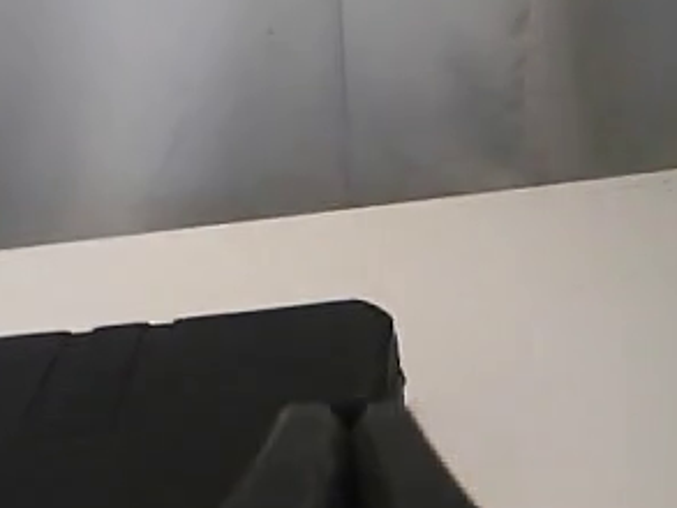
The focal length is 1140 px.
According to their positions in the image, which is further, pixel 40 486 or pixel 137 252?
pixel 137 252

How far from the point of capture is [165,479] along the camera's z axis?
430 millimetres

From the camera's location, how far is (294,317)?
51.8 centimetres

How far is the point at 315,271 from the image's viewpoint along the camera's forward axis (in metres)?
0.66

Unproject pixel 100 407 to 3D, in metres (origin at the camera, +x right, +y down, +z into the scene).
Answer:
(-0.099, 0.064, 0.476)

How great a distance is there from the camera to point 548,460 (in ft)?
1.62

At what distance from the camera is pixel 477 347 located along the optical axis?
0.57m

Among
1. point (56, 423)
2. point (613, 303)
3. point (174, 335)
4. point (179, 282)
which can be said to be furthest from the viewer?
point (179, 282)

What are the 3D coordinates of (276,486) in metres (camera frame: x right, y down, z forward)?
(-0.005, 0.020, 0.096)

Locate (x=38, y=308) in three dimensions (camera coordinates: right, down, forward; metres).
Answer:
(-0.176, 0.032, 0.666)

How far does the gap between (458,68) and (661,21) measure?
0.15 metres

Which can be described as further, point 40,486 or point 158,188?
point 158,188

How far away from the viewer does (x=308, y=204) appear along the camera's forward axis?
883 millimetres

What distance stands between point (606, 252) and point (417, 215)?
0.12 metres

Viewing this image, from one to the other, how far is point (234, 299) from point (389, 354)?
175 millimetres

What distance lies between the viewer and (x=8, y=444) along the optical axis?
462mm

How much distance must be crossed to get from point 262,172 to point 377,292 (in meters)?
0.27

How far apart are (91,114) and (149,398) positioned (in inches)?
17.20

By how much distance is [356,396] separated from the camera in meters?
0.46

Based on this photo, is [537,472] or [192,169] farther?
[192,169]

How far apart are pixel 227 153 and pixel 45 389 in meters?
0.40

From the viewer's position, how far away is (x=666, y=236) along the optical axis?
64.3 cm

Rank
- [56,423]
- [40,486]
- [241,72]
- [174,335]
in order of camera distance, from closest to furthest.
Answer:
[40,486] < [56,423] < [174,335] < [241,72]
